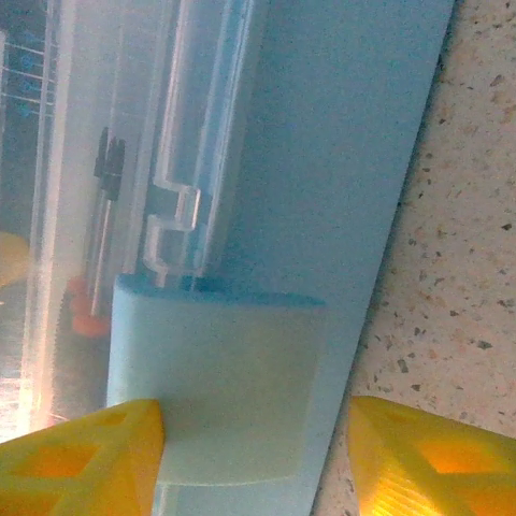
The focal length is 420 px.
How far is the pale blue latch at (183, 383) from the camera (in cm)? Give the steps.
Physical span ≈ 4.6 cm
Opposite edges: (108, 374), (309, 399)
Apparent span = sqrt((309 - 108)^2 + (399 - 374)^2) = 203 px
Depth = focal length * physical span / apparent span = 420 * 4.6 / 203 = 9.5 cm
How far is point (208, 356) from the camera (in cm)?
9.1
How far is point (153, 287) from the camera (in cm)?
9.2
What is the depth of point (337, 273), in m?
0.125
